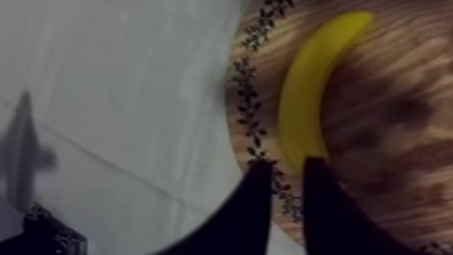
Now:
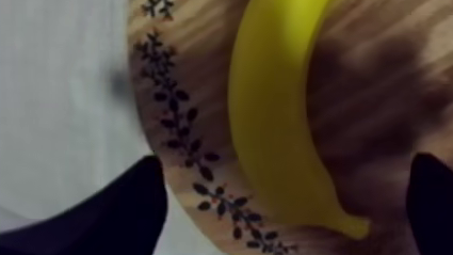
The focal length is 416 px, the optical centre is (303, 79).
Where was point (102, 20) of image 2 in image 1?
[214, 46]
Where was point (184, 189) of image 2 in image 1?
[241, 150]
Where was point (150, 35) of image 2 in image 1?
[243, 58]
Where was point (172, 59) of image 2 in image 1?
[252, 73]
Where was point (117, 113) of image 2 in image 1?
[210, 101]
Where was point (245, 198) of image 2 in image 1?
[276, 161]
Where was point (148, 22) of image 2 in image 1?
[243, 51]
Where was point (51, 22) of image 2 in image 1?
[180, 40]
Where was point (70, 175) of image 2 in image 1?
[165, 137]
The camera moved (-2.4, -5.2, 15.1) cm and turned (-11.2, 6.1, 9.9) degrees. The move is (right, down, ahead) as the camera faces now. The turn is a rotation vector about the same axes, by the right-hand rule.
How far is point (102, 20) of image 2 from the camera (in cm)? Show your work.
Same point in image 1: (214, 46)
Lens distortion: too large to triangulate
Estimated depth ≈ 19.7 cm
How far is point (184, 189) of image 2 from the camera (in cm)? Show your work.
Same point in image 1: (241, 150)
Lens distortion: too large to triangulate
Estimated depth ≈ 20.1 cm
